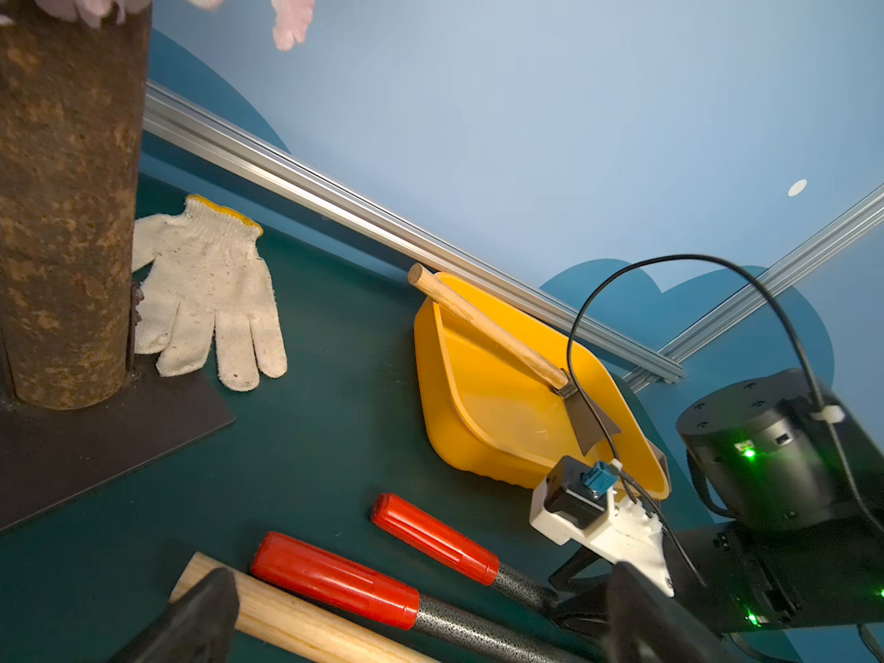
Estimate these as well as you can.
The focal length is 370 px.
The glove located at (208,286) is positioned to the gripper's left.
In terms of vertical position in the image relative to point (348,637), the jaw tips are further up.
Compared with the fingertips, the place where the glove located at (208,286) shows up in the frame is higher.
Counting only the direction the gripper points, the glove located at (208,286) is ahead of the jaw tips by 10.1 inches.
